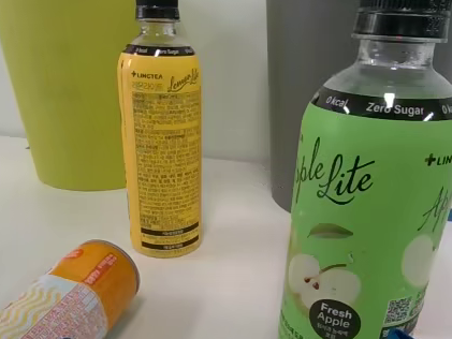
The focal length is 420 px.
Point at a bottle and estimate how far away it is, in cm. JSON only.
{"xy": [378, 166], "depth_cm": 14.2}
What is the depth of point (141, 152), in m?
0.319
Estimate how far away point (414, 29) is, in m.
0.137
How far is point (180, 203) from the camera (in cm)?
34.4
